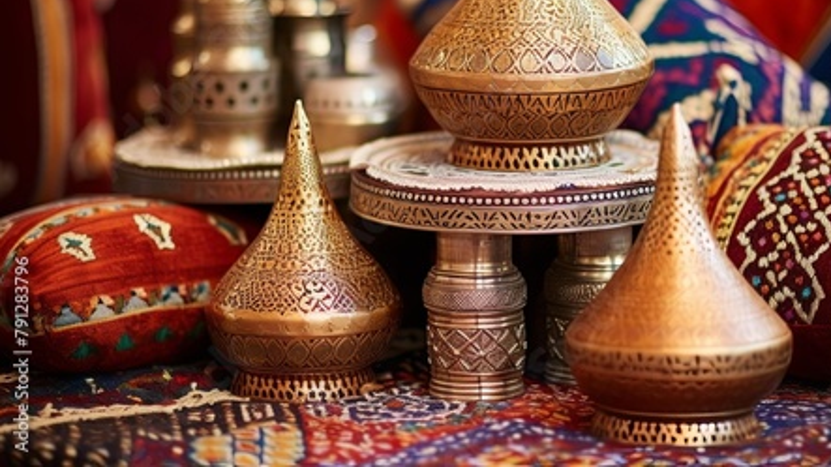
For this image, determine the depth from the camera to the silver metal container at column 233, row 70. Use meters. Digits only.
2.24
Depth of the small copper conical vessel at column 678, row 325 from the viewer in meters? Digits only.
1.90
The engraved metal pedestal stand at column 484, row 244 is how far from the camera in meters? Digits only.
2.03
